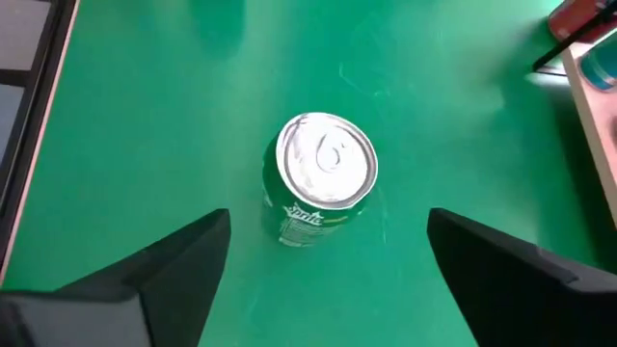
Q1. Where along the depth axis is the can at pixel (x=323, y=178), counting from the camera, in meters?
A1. 0.157 m

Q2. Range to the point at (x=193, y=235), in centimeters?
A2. 8.2 cm

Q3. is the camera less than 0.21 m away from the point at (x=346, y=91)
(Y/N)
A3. N

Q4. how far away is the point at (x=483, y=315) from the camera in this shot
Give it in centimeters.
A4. 8.1 cm

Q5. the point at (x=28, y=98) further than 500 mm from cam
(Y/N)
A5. N

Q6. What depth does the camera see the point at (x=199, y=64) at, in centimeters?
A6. 30.6 cm

